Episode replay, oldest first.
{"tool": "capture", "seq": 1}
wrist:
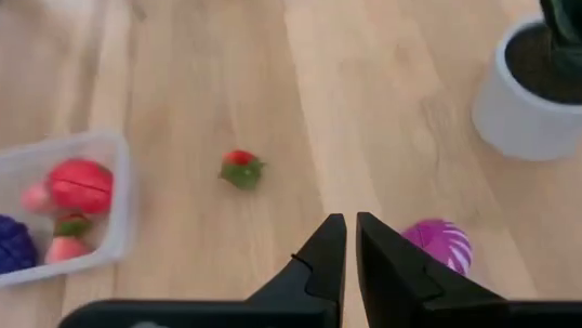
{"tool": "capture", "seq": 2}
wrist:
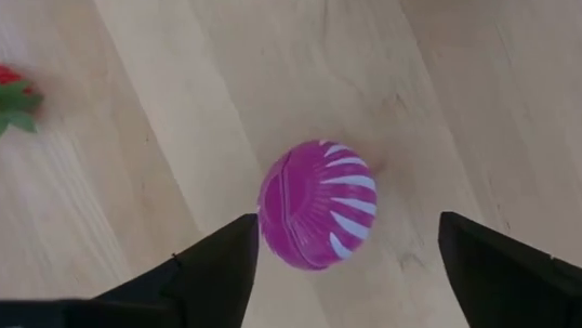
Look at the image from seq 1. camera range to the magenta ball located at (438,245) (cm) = 22.4
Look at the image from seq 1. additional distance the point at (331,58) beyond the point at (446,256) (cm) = 15.5
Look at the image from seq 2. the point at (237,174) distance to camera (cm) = 18.5
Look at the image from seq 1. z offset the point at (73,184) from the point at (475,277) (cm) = 5.8
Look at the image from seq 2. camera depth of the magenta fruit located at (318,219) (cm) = 13.3
